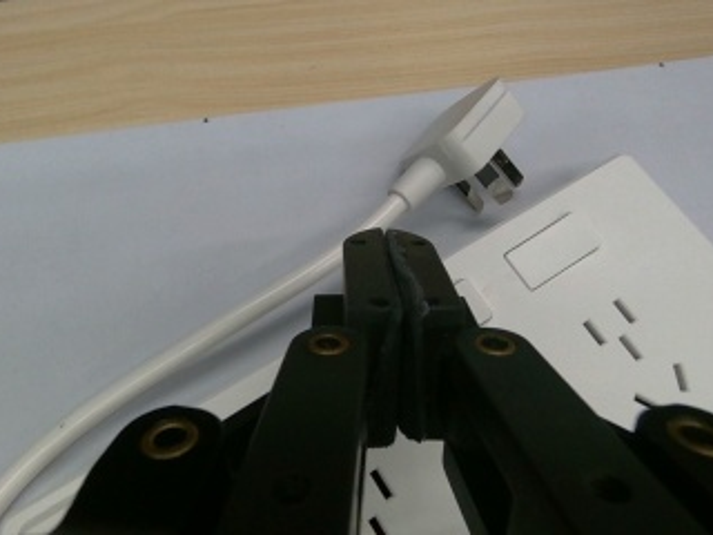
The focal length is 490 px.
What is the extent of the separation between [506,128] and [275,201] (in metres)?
0.083

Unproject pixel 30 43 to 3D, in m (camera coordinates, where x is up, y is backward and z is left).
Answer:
(0.102, -0.216, 0.149)

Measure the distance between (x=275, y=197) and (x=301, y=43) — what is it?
0.317ft

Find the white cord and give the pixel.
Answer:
(215,339)

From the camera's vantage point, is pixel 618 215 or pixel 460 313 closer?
pixel 460 313

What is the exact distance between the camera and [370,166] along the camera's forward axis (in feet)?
0.604

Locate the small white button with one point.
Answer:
(477, 302)

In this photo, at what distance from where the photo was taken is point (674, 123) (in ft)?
0.665

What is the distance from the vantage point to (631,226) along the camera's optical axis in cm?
15.4

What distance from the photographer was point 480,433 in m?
0.067

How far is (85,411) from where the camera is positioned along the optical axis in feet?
0.443

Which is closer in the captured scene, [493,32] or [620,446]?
[620,446]

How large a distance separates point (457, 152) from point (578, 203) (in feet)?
0.140

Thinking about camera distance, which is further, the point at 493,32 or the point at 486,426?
the point at 493,32

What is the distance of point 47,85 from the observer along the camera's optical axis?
0.209 m

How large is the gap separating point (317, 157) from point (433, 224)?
0.051 m

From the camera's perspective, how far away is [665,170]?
0.194 meters

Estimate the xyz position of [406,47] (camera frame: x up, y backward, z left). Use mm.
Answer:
(106, -233, -24)

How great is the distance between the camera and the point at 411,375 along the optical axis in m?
0.082
